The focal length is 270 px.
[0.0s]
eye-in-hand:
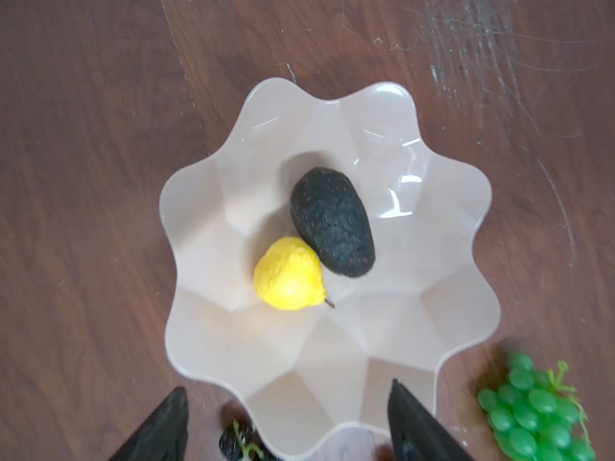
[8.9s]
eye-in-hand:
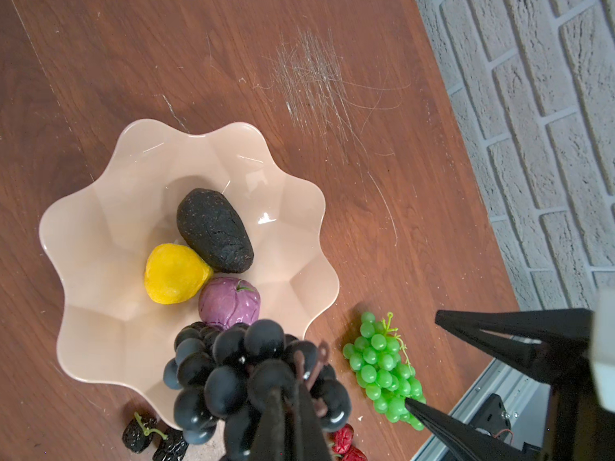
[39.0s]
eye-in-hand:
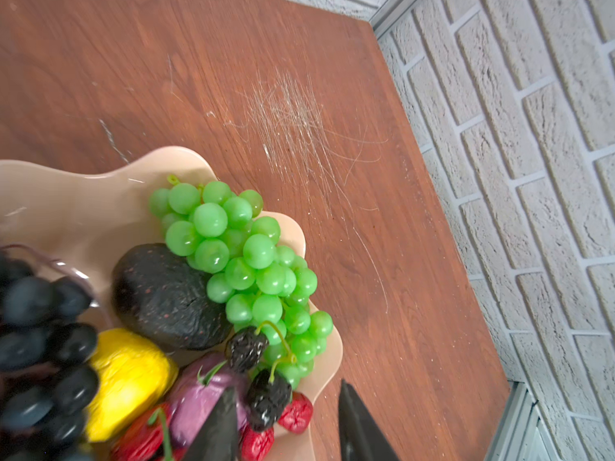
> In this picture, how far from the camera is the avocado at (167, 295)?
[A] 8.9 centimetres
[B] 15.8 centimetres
[B]
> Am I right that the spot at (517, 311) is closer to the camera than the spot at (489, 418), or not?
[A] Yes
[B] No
[B]
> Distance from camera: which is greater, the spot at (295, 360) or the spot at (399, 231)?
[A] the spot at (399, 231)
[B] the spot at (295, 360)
[A]
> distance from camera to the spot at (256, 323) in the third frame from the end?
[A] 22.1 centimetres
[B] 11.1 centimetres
[A]
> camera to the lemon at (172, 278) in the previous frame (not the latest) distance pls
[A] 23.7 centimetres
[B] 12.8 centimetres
[A]
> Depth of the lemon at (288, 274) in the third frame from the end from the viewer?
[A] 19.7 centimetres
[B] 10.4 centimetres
[A]
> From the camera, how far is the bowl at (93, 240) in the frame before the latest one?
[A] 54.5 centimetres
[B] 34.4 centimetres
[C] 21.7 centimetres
[C]
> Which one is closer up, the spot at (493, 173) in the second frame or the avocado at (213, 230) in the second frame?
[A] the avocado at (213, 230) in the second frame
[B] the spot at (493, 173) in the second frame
[A]
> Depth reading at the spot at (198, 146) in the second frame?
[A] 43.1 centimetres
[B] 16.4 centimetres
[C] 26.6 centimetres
[C]
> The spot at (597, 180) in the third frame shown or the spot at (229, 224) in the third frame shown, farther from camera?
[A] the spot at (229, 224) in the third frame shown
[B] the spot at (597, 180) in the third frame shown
[B]
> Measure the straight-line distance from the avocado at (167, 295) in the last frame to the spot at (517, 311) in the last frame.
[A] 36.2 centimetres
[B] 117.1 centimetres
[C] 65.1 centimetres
[C]
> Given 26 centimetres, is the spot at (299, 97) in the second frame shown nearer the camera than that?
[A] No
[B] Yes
[A]
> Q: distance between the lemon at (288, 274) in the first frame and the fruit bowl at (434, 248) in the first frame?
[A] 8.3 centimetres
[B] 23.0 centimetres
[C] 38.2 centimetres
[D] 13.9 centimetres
[D]
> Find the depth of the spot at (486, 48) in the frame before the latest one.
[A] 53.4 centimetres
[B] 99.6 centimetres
[A]
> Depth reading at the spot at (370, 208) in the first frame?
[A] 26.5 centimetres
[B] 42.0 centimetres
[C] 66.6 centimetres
[A]
